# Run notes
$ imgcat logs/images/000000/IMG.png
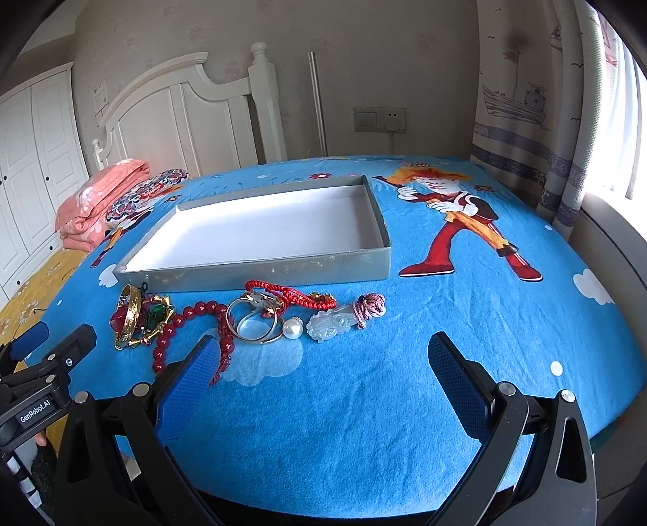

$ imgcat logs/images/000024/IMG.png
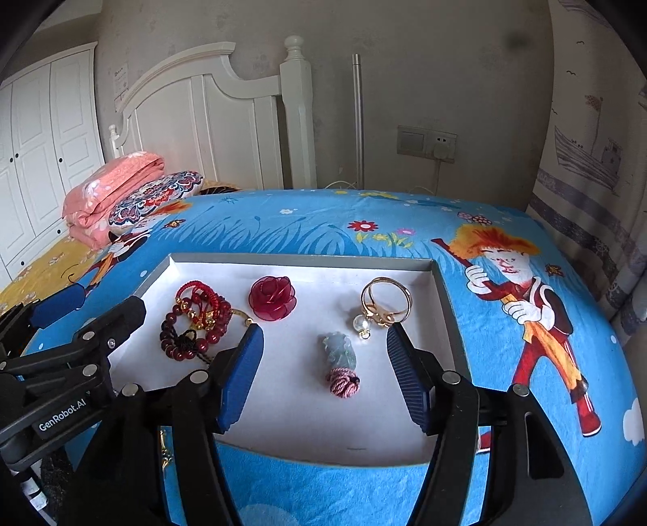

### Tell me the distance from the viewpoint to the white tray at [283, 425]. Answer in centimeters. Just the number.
13.8

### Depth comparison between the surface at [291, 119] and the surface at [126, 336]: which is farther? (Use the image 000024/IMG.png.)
surface at [291, 119]

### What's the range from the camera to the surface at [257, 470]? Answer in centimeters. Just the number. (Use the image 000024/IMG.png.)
11.2

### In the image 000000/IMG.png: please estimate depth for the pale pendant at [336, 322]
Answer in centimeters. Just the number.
16.2

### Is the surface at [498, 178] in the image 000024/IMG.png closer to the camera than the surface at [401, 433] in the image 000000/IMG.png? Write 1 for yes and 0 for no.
0

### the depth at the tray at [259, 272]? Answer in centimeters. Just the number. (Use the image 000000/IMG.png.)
19.7

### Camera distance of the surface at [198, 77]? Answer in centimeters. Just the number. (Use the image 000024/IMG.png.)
67.4

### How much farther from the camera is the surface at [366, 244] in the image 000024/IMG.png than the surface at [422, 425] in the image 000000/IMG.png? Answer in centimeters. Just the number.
19.8

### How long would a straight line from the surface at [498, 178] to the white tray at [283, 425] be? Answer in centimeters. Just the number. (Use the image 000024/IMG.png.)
79.2

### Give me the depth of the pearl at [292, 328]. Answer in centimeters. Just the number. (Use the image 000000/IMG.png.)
16.3

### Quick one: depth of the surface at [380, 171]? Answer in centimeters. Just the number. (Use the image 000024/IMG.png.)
72.8

